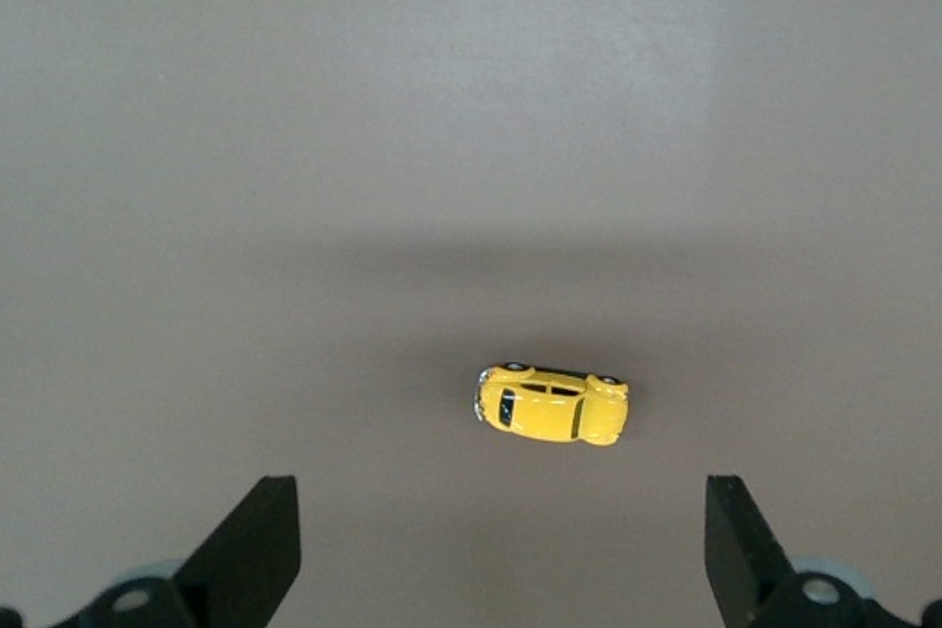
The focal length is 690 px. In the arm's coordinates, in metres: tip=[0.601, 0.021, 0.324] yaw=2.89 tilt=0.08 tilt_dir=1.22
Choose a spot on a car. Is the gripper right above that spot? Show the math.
Car: at (552, 405)
Going straight down, the gripper lands at: (537, 236)
Gap right in the picture ≈ 0.009 m
Gap up in the picture ≈ -0.110 m
Picture right, in the arm's axes = (cos(yaw), sin(yaw)) = (cos(2.89), sin(2.89)) = (-0.969, 0.249)
Picture up, in the arm's axes = (-sin(yaw), cos(yaw)) = (-0.249, -0.969)
Move = gap right × picture right + gap up × picture up = 0.009 × (-0.969, 0.249) + (-0.110) × (-0.249, -0.969) = (0.019, 0.109) m
Goal = tip + move = (0.601, 0.021) + (0.019, 0.109) = (0.620, 0.130) m
Length of the move = √(0.019² + 0.109²) = 0.111 m
Lined up (within 0.02 m)? 0.111 ≥ 0.02, so no
